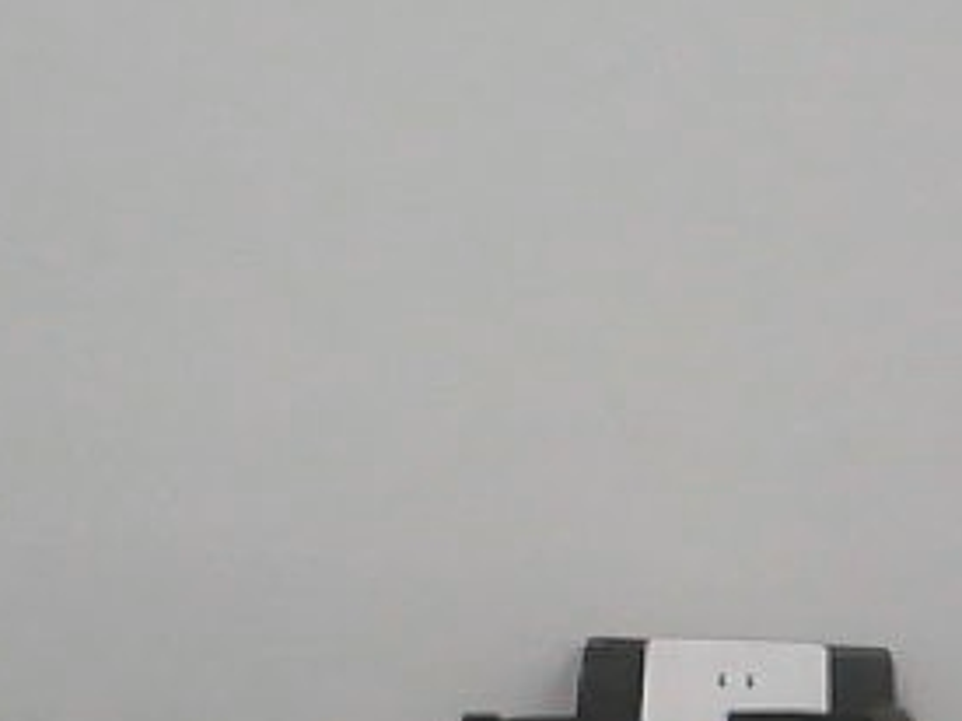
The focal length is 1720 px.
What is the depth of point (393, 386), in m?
0.816
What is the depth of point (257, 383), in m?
0.819
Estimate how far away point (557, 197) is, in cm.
79.7
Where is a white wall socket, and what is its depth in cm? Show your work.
Pixel: (694, 680)
Endpoints: (645, 691), (827, 697)
Apparent span = sqrt((827 - 645)**2 + (697 - 691)**2) = 182 px
Real span ~ 8.5 cm
Distance = focal length * real span / apparent span = 1720 * 8.5 / 182 = 80.3 cm
